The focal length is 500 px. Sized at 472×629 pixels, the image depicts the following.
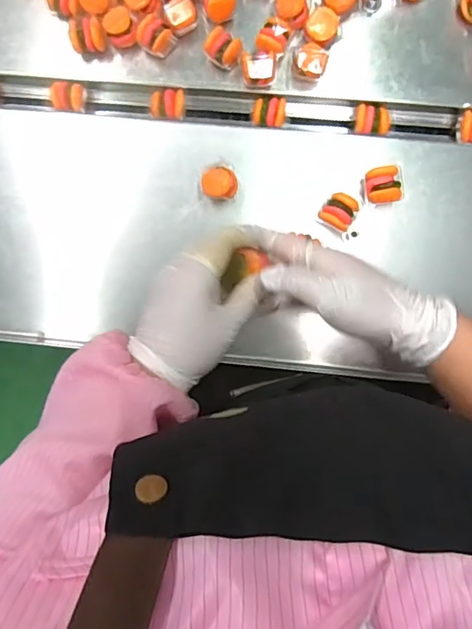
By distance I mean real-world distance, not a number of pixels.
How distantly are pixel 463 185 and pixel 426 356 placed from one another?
0.217m

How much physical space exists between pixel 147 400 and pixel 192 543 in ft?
0.382

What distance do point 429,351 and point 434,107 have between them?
28.8cm

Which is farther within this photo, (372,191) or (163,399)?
(372,191)

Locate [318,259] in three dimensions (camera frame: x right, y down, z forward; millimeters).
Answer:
(58, -40, 356)

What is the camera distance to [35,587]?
0.715 ft

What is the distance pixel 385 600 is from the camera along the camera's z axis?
0.717ft

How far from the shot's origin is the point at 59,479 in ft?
1.106

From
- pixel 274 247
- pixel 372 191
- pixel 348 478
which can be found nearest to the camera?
pixel 348 478

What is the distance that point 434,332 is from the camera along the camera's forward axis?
34.4 centimetres

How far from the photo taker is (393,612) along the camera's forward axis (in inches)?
8.47

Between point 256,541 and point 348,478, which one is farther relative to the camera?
point 348,478

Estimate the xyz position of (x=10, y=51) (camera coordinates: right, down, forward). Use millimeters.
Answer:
(-229, -268, 479)

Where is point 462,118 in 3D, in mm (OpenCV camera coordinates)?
(217, -189, 477)

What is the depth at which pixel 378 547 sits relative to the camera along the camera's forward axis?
227 mm

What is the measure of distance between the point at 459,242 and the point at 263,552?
0.378m

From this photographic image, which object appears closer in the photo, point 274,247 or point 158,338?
point 158,338

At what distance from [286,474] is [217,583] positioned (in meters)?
0.061

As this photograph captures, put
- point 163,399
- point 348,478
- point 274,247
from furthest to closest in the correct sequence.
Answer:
point 274,247, point 163,399, point 348,478

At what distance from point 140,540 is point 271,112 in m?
0.400

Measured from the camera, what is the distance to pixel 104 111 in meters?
0.504

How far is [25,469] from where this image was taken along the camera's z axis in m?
0.348

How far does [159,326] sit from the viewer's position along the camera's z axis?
13.52 inches
